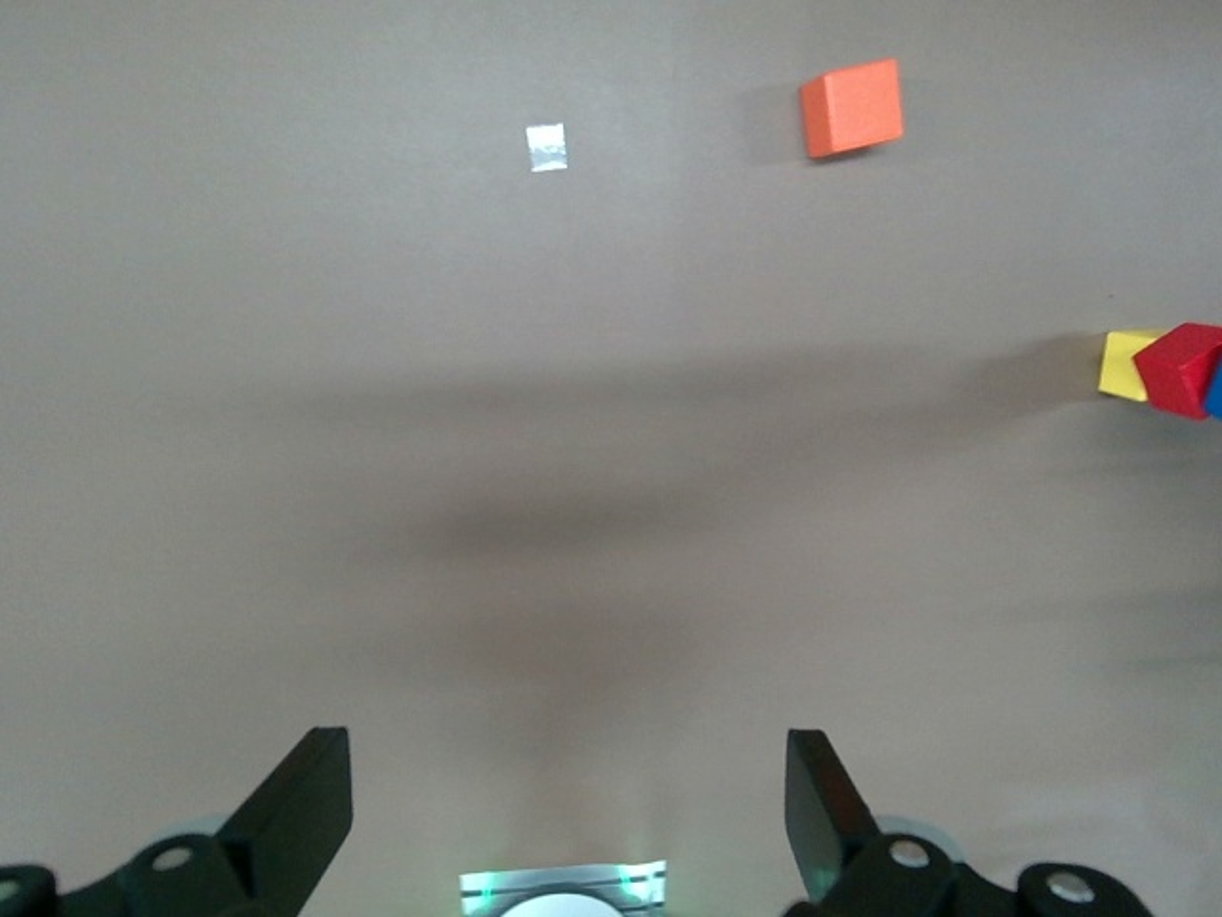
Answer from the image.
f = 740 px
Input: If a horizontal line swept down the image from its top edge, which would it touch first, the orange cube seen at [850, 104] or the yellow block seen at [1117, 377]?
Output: the orange cube
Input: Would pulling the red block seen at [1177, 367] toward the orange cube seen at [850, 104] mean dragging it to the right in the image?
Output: no
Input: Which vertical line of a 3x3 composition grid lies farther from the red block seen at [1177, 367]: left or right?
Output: left
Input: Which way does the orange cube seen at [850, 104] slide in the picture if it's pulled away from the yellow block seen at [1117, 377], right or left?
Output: left
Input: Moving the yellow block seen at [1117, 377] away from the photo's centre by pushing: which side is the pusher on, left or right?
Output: left
